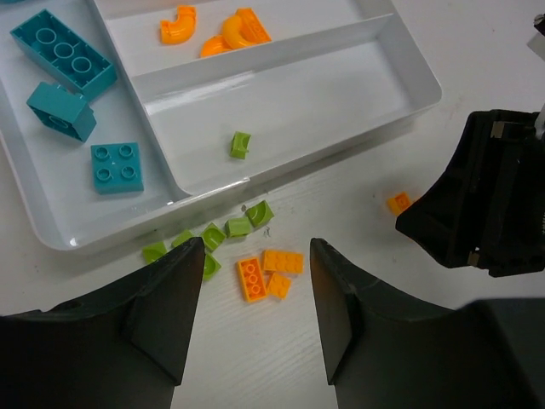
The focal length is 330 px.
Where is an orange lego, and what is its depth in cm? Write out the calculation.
Position in the image: (252, 281)
Edge pixels: (247, 259), (257, 300)
Size in pixels = sqrt((257 - 247)^2 + (300 - 259)^2) = 42 px
Actual size: about 3.2 cm
Distance = focal length * actual size / size in pixels = 330 * 3.2 / 42 = 25.1 cm
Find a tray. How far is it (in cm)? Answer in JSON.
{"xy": [343, 72], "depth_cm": 33.0}
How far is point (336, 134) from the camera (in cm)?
31.1
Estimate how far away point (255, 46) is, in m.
0.27
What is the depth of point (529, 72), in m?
0.41
